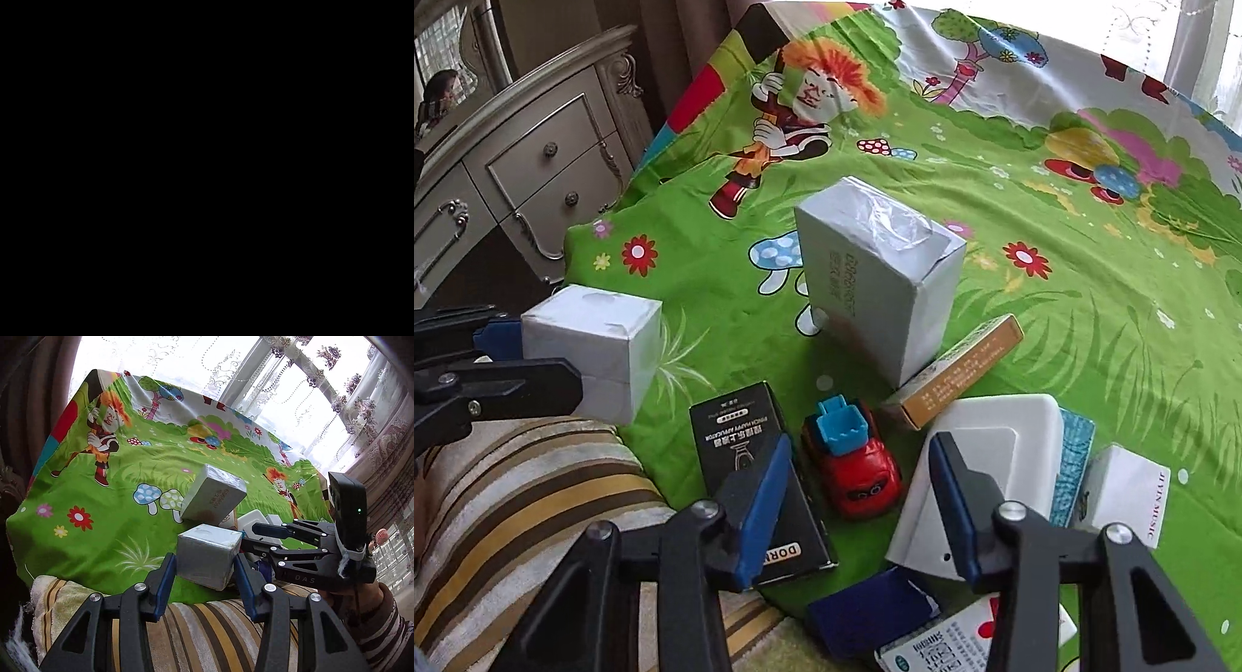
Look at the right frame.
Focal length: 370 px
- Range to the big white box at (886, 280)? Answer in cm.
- 13.3cm.
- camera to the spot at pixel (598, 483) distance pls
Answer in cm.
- 13.8cm.
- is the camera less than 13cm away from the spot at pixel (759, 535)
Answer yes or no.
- Yes.
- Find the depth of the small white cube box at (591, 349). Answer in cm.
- 10.1cm.
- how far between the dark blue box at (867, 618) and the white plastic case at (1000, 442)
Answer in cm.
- 8.8cm.
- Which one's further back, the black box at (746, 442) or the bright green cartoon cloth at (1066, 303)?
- The bright green cartoon cloth.
